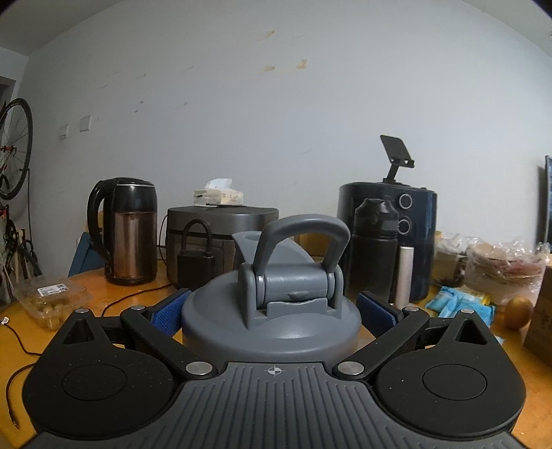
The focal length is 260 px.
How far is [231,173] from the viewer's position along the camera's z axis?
102.5 centimetres

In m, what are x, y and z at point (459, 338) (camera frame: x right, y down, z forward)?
(0.072, 0.041, 0.075)

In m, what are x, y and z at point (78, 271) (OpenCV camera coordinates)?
(-0.905, 0.179, 0.920)

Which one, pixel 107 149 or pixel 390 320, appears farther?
pixel 107 149

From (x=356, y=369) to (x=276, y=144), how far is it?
1.01m

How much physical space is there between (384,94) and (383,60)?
0.18 m

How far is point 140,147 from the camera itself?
1057mm

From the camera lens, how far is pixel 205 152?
102.7cm

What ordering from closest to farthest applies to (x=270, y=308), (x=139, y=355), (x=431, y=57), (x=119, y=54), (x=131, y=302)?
(x=139, y=355) < (x=270, y=308) < (x=131, y=302) < (x=431, y=57) < (x=119, y=54)

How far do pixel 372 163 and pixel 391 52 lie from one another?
574 millimetres

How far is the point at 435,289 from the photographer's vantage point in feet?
2.22

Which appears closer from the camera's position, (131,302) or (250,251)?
(250,251)

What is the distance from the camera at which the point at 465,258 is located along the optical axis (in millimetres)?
619

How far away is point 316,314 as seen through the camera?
0.10 m

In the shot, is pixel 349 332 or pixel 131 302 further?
pixel 131 302

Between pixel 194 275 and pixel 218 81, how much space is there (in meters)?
0.93

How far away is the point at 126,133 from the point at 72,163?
44.9 cm

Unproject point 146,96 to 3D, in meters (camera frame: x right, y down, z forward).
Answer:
(-0.636, -0.676, 1.029)

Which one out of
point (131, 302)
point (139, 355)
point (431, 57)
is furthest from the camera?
point (431, 57)

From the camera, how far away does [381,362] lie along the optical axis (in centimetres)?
6.3

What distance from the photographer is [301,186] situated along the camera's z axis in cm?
100.1

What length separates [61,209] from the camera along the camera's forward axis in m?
1.15

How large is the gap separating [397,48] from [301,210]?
0.91m
